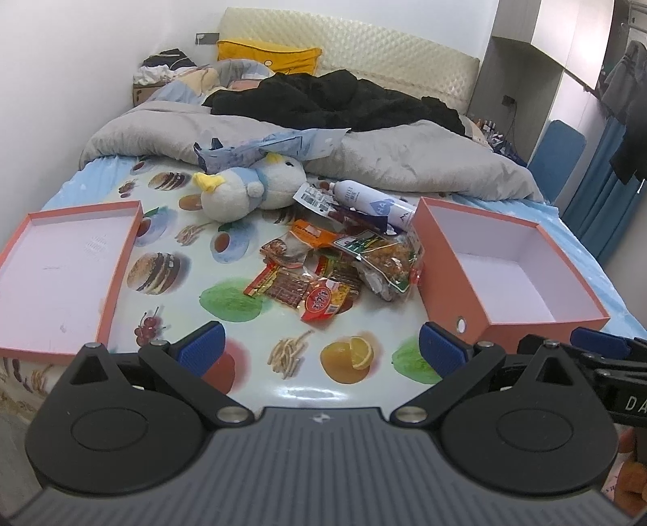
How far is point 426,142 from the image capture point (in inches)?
36.33

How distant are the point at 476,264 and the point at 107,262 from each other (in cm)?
73.0

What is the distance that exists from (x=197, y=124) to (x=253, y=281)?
1.799 ft

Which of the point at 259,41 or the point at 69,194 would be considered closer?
the point at 69,194

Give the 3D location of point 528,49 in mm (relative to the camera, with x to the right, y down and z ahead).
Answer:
(1382, -1369, 1311)

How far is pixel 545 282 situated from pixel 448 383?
2.209ft

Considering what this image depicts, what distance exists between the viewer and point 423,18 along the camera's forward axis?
5.084ft

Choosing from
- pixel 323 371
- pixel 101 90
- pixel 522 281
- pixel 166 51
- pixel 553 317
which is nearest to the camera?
pixel 323 371

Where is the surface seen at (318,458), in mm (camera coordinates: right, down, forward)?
(-1, 38, 47)

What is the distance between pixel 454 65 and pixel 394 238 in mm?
1882

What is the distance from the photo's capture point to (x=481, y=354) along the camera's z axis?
8.7 cm

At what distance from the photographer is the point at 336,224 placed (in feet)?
2.085

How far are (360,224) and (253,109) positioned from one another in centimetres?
53.4

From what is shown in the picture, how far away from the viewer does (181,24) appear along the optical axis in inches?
59.20

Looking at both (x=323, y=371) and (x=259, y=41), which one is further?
(x=259, y=41)

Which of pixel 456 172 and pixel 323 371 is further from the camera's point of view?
pixel 456 172

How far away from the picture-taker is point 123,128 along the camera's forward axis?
2.255 feet

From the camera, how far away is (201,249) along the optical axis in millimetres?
499

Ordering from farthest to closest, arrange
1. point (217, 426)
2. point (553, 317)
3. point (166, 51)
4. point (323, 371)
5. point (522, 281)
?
point (166, 51), point (522, 281), point (553, 317), point (323, 371), point (217, 426)

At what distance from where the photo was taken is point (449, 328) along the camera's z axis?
397 millimetres

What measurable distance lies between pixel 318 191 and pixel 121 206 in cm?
40.6

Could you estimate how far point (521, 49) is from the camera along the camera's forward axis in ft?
4.572

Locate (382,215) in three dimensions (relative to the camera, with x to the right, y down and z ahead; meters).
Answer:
(0.129, -0.083, 0.642)
